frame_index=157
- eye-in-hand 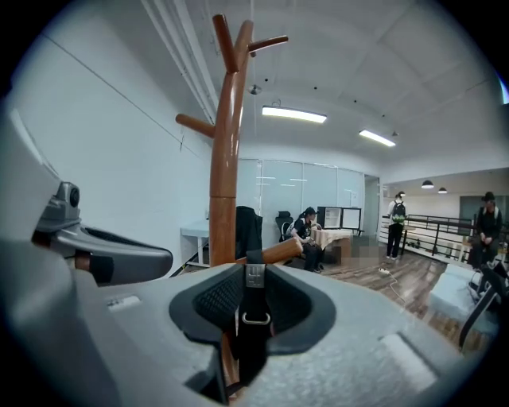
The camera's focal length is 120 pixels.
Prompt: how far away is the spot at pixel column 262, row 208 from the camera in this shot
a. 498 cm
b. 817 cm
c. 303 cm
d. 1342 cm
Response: c. 303 cm

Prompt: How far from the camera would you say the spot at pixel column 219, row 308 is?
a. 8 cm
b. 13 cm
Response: a. 8 cm

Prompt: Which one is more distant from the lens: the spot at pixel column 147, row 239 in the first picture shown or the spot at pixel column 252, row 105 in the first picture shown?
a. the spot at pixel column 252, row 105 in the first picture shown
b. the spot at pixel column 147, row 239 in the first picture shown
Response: a. the spot at pixel column 252, row 105 in the first picture shown

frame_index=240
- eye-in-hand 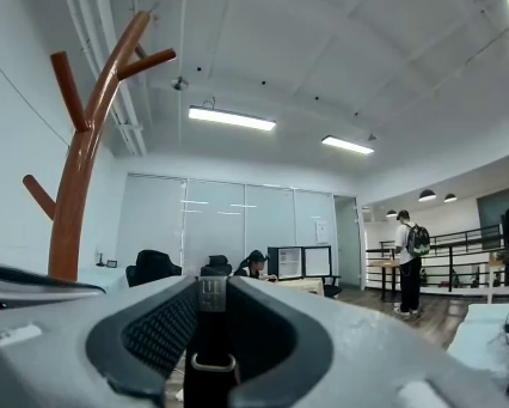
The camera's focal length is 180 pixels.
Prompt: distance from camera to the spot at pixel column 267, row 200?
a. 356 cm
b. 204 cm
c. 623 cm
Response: a. 356 cm

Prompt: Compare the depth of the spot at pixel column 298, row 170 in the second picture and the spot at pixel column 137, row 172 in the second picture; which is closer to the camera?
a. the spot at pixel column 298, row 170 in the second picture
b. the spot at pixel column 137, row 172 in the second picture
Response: b. the spot at pixel column 137, row 172 in the second picture

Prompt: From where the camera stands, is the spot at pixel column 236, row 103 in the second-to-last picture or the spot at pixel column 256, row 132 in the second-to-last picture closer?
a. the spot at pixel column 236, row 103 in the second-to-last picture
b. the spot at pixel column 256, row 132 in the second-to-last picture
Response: a. the spot at pixel column 236, row 103 in the second-to-last picture

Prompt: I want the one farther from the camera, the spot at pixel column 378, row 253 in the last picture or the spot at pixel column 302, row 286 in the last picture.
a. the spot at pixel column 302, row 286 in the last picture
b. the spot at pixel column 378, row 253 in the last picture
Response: b. the spot at pixel column 378, row 253 in the last picture

